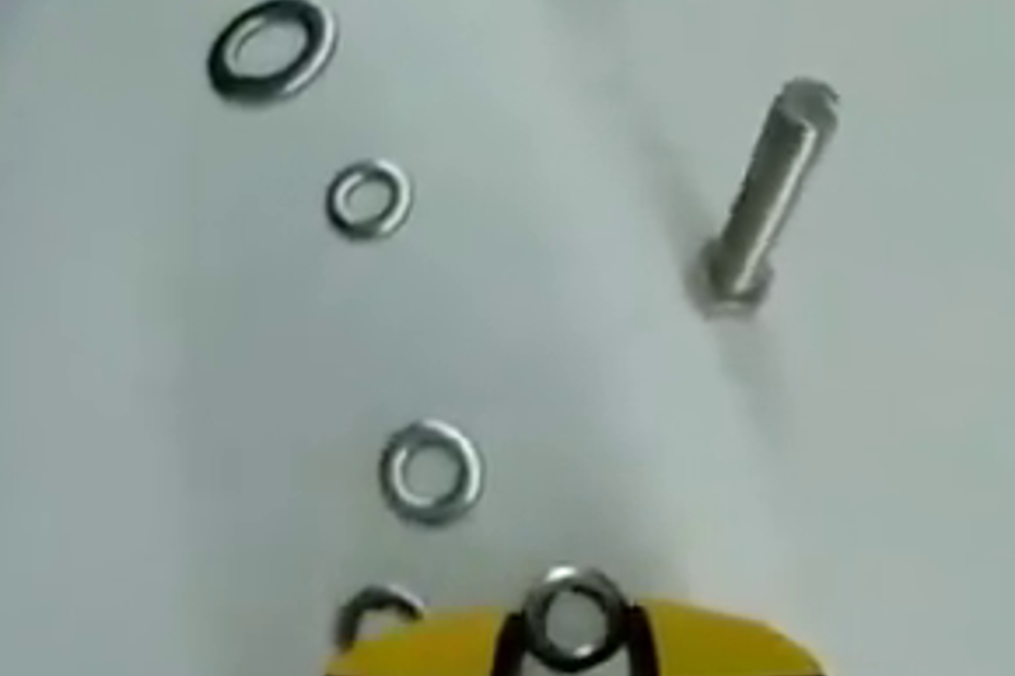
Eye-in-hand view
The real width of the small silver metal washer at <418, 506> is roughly 2.0 cm.
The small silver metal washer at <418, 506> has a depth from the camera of 13.2 cm.
